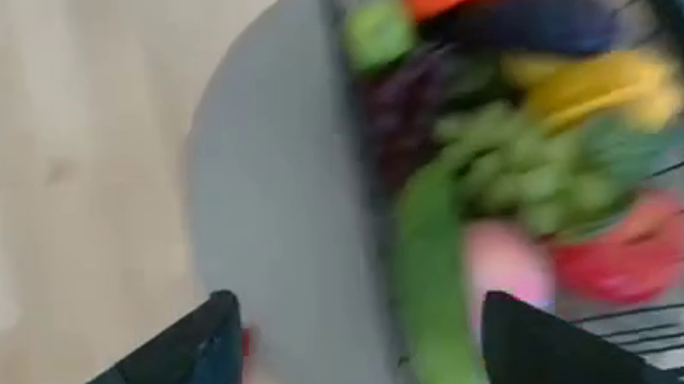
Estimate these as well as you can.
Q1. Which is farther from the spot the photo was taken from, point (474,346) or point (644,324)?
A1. point (644,324)

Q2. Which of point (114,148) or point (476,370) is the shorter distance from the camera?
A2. point (476,370)

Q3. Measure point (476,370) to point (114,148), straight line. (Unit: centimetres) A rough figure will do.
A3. 31

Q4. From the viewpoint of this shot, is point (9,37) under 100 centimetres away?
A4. yes

